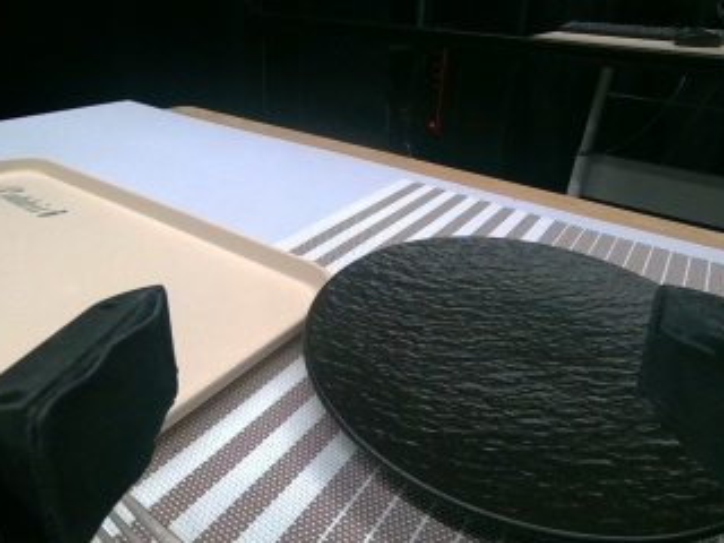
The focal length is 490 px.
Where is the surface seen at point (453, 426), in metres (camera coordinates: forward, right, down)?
(0.199, 0.037, 0.063)

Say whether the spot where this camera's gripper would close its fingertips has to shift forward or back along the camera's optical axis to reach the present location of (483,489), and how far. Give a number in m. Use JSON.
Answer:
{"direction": "forward", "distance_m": 0.053}

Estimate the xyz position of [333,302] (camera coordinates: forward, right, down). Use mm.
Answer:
(258, -15, 16)

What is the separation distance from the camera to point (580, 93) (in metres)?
1.58

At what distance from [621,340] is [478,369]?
8.0 centimetres

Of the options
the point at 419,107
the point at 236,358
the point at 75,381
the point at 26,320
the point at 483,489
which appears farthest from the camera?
the point at 419,107

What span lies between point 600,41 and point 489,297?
1.09 m

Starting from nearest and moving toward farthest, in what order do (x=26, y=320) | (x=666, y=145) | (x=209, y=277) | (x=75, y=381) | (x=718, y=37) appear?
(x=75, y=381) < (x=26, y=320) < (x=209, y=277) < (x=718, y=37) < (x=666, y=145)

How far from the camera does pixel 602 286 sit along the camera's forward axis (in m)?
0.29

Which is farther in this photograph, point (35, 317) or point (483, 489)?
point (35, 317)

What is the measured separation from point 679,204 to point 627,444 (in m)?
1.52

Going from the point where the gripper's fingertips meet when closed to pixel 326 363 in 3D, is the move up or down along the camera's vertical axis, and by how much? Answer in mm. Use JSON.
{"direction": "down", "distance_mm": 34}

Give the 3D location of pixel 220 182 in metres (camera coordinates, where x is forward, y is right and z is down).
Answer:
(0.459, -0.132, -0.084)

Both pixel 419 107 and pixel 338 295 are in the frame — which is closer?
pixel 338 295

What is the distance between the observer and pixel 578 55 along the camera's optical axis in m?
1.08

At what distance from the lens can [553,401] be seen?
0.703ft

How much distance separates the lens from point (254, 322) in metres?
0.27

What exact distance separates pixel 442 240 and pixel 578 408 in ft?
0.47

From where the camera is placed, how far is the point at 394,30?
1308 millimetres

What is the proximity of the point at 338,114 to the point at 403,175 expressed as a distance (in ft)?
4.44

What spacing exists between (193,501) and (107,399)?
13.2 cm

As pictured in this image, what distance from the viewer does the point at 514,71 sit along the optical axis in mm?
1684

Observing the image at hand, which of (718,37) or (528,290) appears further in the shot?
(718,37)

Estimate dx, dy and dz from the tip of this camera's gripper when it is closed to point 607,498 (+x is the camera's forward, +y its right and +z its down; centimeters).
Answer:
(5.2, 7.4, 7.0)

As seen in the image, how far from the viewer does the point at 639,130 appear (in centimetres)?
156.1

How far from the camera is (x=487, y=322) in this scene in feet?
0.88

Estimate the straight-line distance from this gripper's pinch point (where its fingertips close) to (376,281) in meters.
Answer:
0.17
